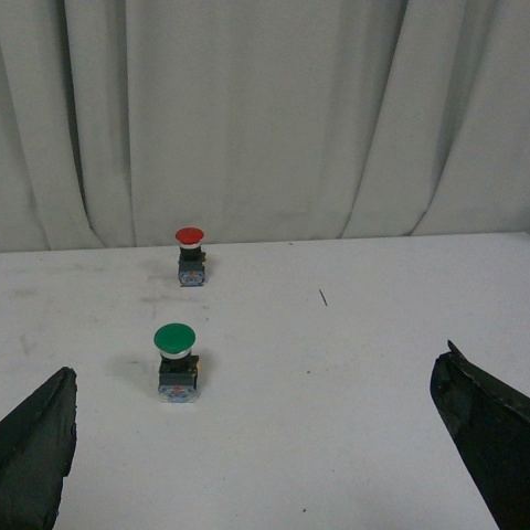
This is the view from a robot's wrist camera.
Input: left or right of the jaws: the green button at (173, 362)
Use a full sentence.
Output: To grasp the green button at (173, 362), the jaws have to slide left.
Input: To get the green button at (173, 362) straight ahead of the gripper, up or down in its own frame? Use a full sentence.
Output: To aim directly at the green button at (173, 362), the end effector must shift, in its own frame, down.
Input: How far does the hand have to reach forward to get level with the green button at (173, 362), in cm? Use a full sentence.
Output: Only counting the approach direction, the green button at (173, 362) is forward of the fingertip plane by 22.7 centimeters.
